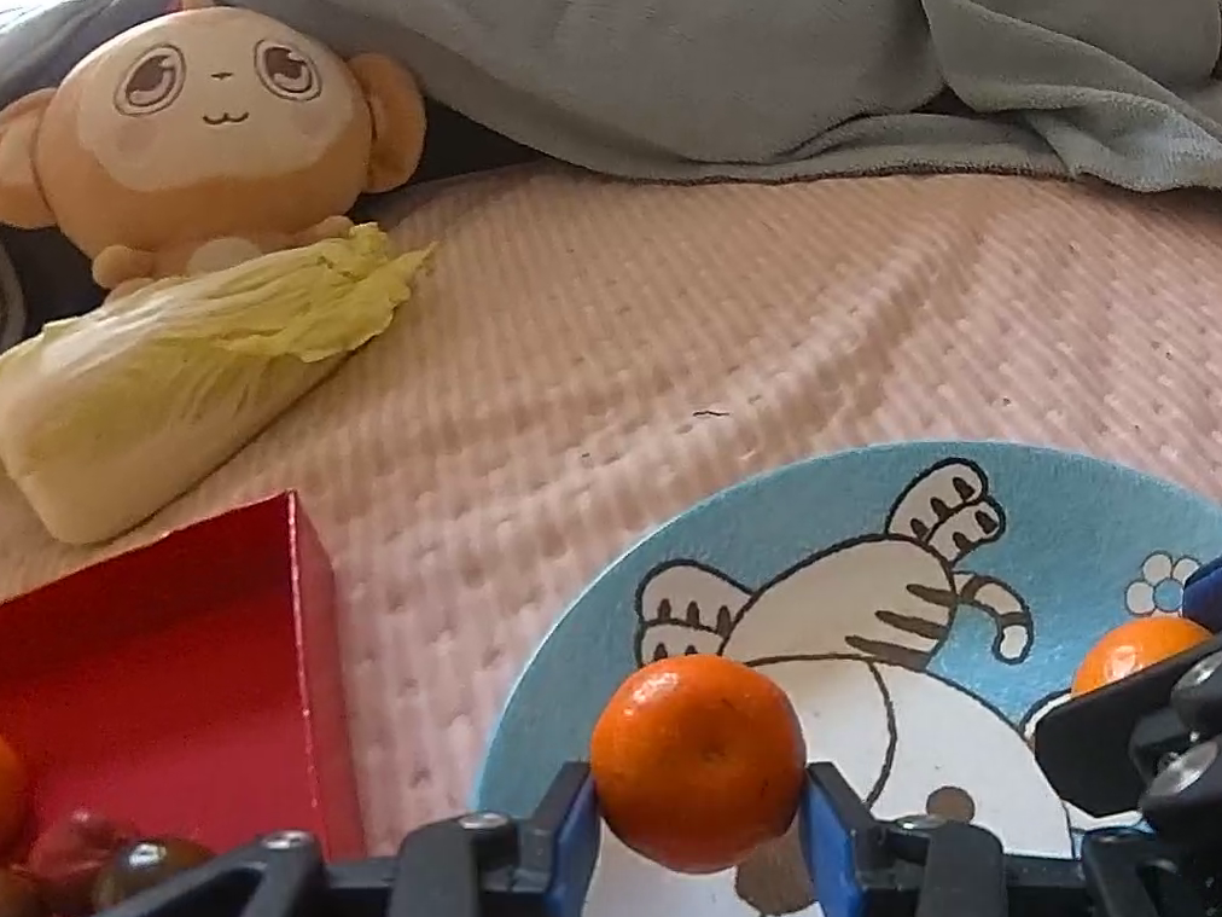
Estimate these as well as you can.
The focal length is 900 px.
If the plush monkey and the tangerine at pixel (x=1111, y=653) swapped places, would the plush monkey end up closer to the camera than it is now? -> Yes
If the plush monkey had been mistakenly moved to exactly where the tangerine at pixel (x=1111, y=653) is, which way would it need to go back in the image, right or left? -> Left
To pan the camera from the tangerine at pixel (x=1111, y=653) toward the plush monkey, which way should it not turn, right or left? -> Right
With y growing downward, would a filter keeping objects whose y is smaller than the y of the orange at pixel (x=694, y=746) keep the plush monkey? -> Yes
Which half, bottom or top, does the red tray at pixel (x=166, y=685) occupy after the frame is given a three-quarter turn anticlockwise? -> Top
